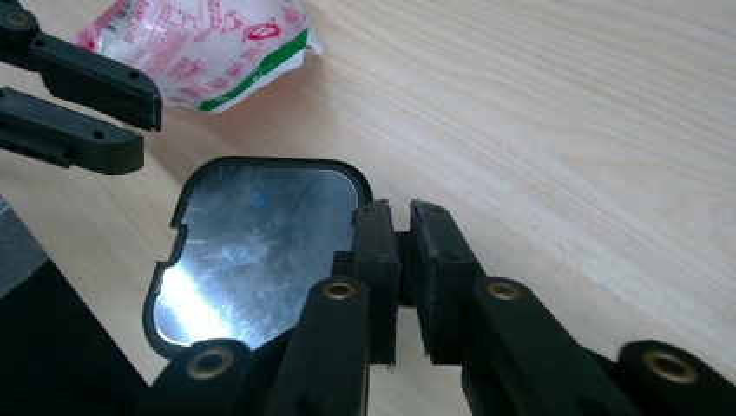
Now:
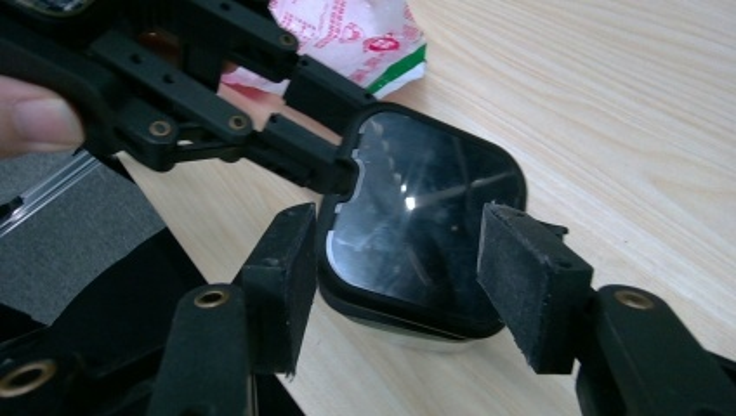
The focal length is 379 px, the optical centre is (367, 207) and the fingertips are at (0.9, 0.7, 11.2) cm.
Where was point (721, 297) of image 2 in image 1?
[630, 278]
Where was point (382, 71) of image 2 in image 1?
[258, 63]
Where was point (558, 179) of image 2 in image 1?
[465, 164]
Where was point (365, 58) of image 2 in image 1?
[243, 49]
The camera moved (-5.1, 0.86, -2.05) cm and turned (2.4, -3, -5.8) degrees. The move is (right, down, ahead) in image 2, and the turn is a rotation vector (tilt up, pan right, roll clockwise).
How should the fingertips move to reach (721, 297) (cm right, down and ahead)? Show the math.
In image 1: (630, 278)
Lens distortion: small
Without the rotation = (630, 278) rotated by (-2.4, 3, 5.8) degrees = (654, 326)
Parallax in x = 654 - 721 = -67 px
Pixels from centre = 654 - 367 = 287 px
Depth = (focal length × move right - pixels from centre × move ahead) / parallax = (379 × (-5.1) - 287 × (-2.05)) / (-67) = (-1932.9 - (-588.35)) / (-67) = -1344.55 / (-67) = 20.1 cm
Right of the camera ≈ 19.0 cm
Down from the camera ≈ 4.8 cm
Offset = (right, down, depth) - fingertips = (19.0, 4.8, 20.1) - (0.9, 0.7, 11.2) = (18.1, 4.1, 8.9) cm
Would the fingertips close on that exact spot? no
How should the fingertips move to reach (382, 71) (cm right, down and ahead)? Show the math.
In image 1: (258, 63)
Lens distortion: small
Without the rotation = (258, 63) rotated by (-2.4, 3, 5.8) degrees = (294, 74)
Parallax in x = 294 - 382 = -88 px
Pixels from centre = 294 - 367 = -73 px
Depth = (focal length × move right - pixels from centre × move ahead) / parallax = (379 × (-5.1) - (-73) × (-2.05)) / (-88) = (-1932.9 - 149.65) / (-88) = -2082.55 / (-88) = 23.7 cm
Right of the camera = (x - centre x) × depth / focal length = (382 - 367) × 23.7 / 379 = 0.9 cm
Down from the camera = (y - centre y) × depth / focal length = (71 - 207) × 23.7 / 379 = -8.5 cm
Offset = (right, down, depth) - fingertips = (0.9, -8.5, 23.7) - (0.9, 0.7, 11.2) = (0.0, -9.2, 12.5) cm
Would the fingertips close on that exact spot? no
